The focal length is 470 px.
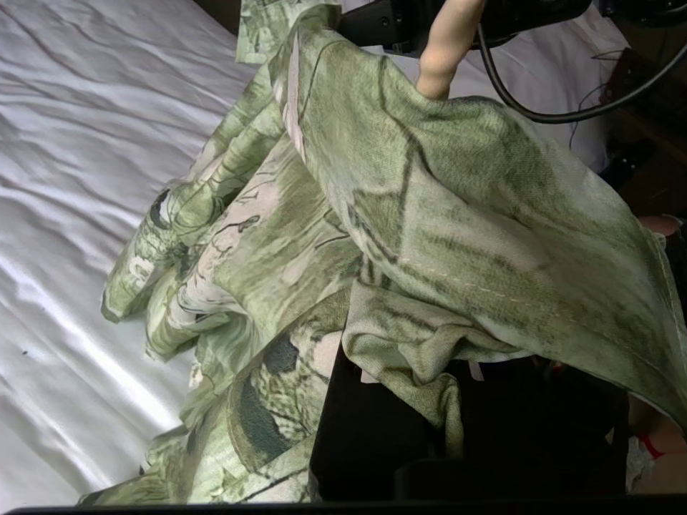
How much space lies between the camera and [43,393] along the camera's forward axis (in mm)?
392

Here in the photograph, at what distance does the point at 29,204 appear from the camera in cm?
49.8

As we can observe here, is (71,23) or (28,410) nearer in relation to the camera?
(28,410)

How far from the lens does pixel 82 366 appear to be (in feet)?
1.36

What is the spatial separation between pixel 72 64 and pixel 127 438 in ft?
1.71

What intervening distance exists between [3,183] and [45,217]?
0.195 feet

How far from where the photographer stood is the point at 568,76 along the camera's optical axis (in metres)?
1.30

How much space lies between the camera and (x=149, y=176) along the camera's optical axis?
1.884 ft

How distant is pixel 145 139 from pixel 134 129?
0.02 meters

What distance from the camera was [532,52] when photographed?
4.225 feet

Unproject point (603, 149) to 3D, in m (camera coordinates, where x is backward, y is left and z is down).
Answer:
(-1.181, -0.690, -0.288)

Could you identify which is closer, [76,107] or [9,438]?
[9,438]

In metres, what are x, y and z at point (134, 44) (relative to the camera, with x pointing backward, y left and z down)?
(-0.720, 0.318, -0.324)

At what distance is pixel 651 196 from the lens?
40.54 inches

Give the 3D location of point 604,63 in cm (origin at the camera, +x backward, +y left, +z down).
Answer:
(-141.4, -82.8, -61.7)

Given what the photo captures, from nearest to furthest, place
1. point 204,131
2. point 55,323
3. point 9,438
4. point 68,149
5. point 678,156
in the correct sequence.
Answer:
point 9,438
point 55,323
point 68,149
point 204,131
point 678,156

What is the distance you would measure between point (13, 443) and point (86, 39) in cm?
57.3

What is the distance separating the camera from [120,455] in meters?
0.38

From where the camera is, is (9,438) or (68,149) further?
(68,149)

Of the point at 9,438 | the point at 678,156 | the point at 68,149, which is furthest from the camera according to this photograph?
the point at 678,156

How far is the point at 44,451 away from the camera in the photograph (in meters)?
0.37

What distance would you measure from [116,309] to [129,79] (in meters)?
0.39

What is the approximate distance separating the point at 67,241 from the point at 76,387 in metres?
0.16
